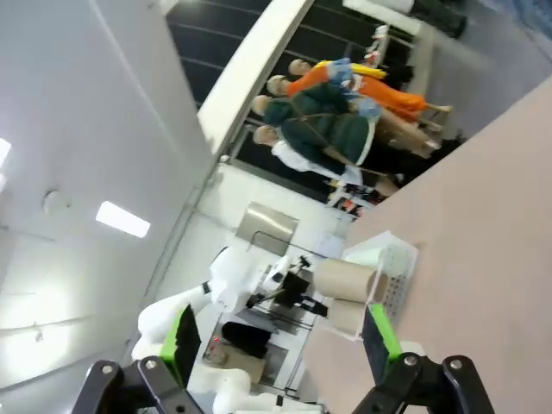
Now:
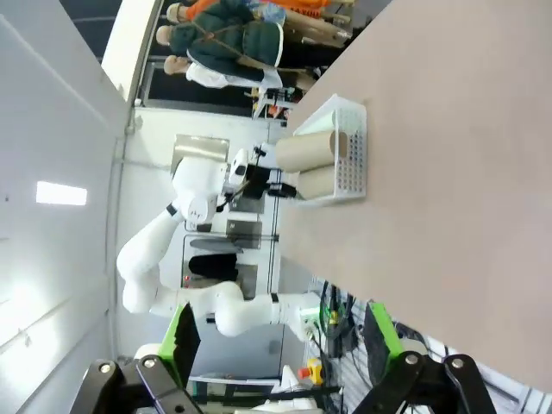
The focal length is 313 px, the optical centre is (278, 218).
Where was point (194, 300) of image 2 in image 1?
[202, 376]
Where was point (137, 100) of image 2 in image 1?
[224, 156]
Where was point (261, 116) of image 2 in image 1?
[335, 206]
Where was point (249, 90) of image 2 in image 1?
[329, 179]
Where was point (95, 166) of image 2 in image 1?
[164, 205]
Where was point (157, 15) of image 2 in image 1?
[264, 79]
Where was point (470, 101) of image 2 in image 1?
[518, 288]
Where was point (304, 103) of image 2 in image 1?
[368, 217]
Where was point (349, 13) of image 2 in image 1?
[442, 122]
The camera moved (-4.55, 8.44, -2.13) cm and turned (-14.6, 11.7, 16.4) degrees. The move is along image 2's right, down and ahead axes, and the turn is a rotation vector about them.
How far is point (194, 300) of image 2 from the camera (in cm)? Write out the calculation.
In image 1: (202, 376)
Lens distortion: too large to triangulate
Depth by eye ≈ 103.4 cm
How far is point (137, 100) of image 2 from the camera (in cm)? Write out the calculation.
In image 1: (224, 156)
Lens distortion: too large to triangulate
Depth by eye ≈ 401.4 cm
